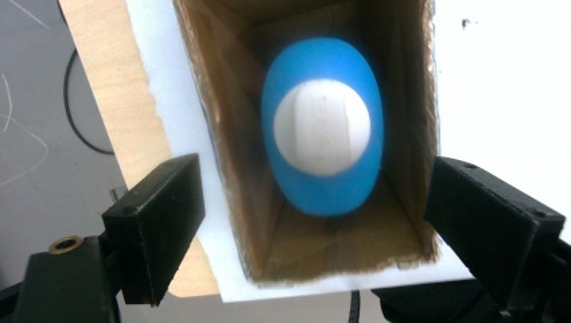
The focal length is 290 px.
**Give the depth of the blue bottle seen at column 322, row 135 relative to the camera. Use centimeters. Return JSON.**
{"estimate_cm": 9.3}

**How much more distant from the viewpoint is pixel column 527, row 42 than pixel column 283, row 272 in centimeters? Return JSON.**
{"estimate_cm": 8.8}

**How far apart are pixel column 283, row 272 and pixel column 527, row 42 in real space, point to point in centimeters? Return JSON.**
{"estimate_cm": 27.8}

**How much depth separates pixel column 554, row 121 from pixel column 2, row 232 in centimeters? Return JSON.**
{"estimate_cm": 104.8}

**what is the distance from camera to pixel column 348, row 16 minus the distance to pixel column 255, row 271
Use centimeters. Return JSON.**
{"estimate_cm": 10.0}

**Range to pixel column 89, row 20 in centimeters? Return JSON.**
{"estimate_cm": 31.5}

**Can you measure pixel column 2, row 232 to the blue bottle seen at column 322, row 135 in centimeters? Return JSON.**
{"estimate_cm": 180.2}

